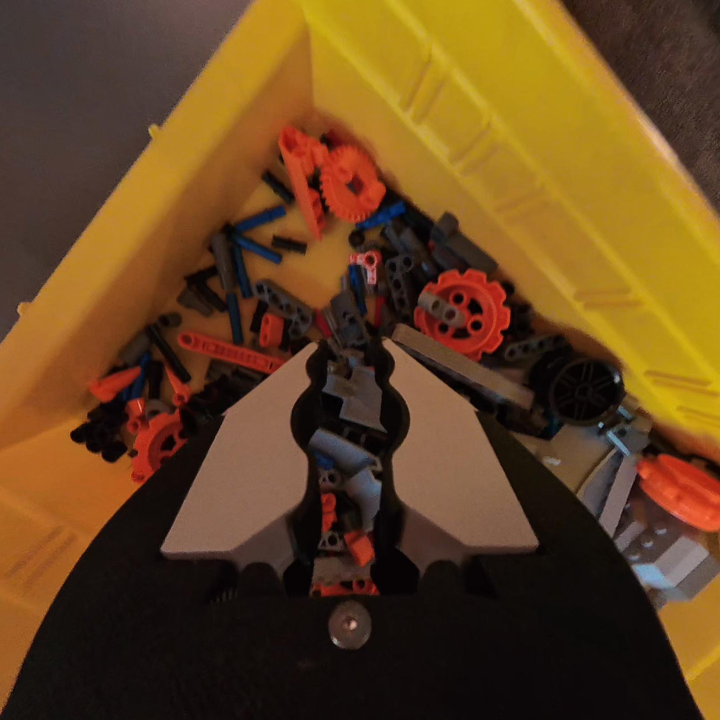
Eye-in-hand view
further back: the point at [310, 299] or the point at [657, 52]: point at [657, 52]
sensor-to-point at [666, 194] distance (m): 0.087
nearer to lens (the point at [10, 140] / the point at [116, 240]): point at [116, 240]
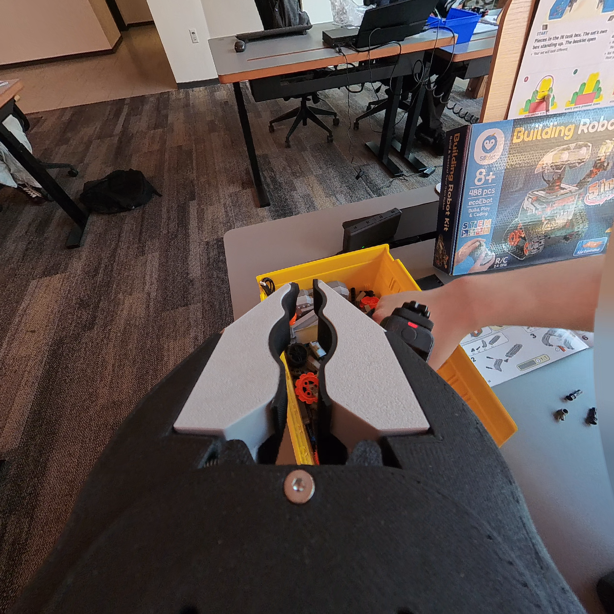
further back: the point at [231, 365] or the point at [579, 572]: point at [579, 572]
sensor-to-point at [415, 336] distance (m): 0.202
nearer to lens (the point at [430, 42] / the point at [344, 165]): point at [430, 42]
